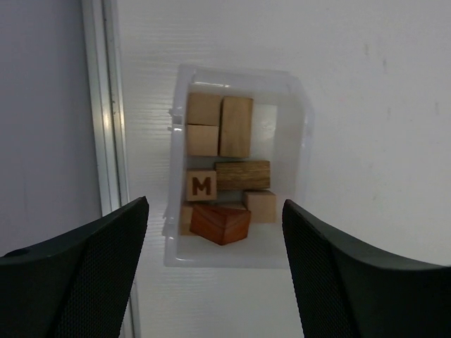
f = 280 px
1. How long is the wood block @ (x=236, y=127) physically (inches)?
2.3in
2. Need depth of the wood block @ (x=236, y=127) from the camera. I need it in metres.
0.274m
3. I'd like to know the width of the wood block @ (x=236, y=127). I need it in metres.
0.030m
